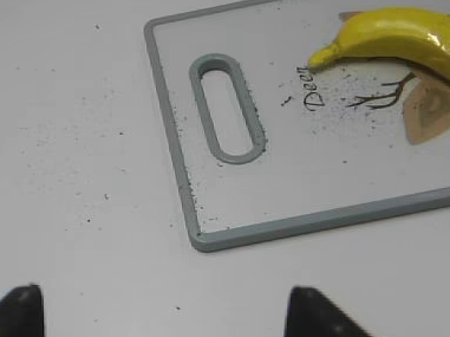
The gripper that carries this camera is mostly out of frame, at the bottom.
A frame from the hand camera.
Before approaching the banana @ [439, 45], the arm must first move 19.2 cm to the right and 1.6 cm up.
